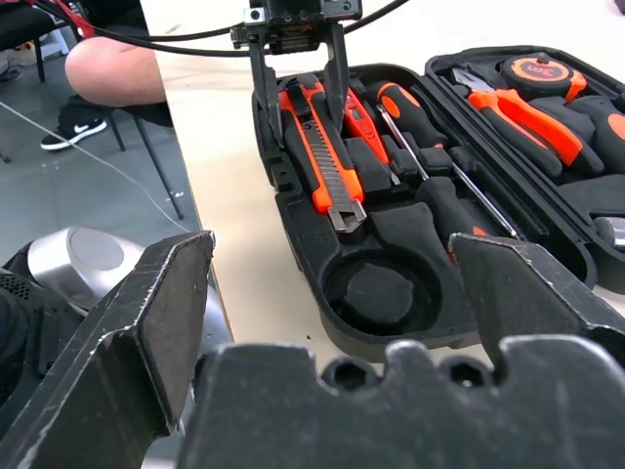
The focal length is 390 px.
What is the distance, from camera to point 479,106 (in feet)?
0.943

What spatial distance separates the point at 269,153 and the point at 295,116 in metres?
0.039

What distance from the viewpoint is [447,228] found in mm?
213

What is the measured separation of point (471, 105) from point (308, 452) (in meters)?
0.293

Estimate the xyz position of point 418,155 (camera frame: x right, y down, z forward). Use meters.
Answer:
(0.074, -0.051, 0.256)

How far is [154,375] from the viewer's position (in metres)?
0.063

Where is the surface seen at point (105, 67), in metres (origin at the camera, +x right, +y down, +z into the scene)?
(-0.439, -0.359, 0.830)

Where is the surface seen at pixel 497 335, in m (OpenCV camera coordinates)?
(0.040, 0.022, 0.081)

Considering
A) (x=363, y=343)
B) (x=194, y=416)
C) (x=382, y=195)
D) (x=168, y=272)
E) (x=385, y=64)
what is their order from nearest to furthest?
(x=194, y=416) < (x=168, y=272) < (x=363, y=343) < (x=382, y=195) < (x=385, y=64)

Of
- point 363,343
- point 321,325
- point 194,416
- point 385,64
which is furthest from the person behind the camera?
point 385,64

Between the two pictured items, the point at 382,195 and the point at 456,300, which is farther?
the point at 382,195

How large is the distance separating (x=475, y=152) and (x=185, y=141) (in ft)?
0.715

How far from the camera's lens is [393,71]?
1.075ft

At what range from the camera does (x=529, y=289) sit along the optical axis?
0.226ft

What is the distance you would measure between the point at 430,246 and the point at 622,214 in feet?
0.388

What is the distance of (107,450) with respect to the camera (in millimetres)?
57

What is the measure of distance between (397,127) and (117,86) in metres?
0.786

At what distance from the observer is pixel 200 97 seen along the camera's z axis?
35.4cm

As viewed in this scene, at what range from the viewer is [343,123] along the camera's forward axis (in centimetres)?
28.5

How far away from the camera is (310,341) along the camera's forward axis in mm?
193

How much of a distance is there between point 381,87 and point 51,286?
34.3 cm

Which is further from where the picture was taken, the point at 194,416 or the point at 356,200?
the point at 356,200

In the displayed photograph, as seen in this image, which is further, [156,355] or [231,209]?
[231,209]
